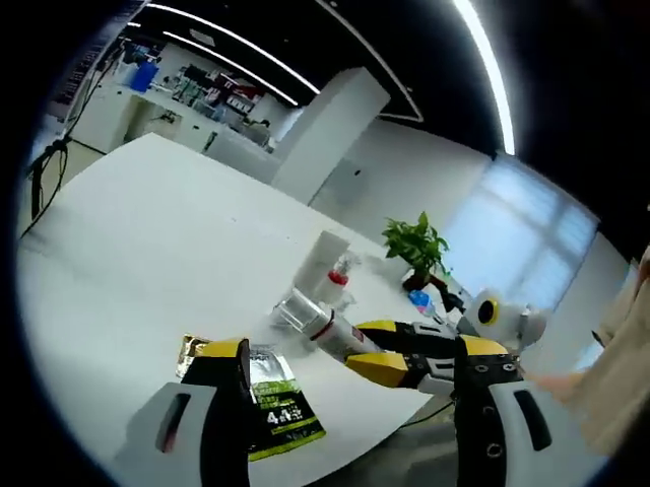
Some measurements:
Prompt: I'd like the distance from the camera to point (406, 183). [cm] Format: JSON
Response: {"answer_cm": 272.6}

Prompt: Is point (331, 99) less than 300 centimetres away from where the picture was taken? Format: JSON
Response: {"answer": true}

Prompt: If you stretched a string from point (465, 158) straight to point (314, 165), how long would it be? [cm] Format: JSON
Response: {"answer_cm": 204.4}

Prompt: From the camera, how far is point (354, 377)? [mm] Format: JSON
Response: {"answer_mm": 340}

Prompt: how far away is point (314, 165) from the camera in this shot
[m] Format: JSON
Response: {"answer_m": 2.775}

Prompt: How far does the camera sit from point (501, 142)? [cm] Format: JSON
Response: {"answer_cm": 198.5}

